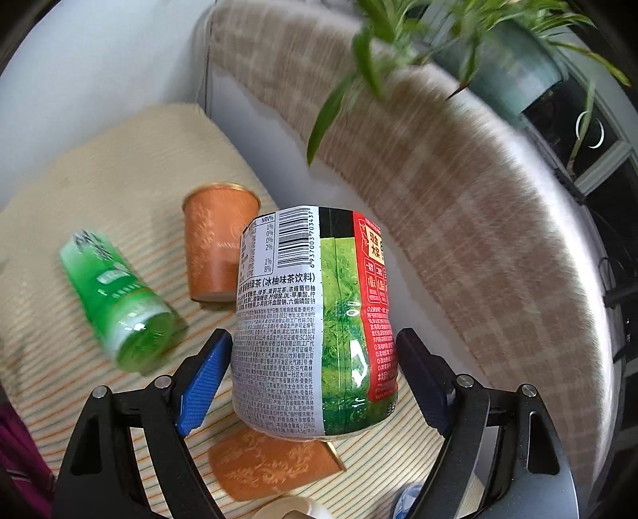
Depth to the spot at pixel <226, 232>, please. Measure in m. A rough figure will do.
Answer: 0.17 metres.
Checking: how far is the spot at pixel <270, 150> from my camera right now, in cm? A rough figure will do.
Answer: 29 centimetres.
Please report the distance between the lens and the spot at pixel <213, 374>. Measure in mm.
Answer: It's roughly 85 millimetres from the lens.
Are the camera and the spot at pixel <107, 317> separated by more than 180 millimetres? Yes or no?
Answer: No.
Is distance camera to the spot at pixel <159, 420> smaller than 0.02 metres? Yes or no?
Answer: No.
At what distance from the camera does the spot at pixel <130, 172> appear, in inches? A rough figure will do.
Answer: It's roughly 9 inches from the lens.
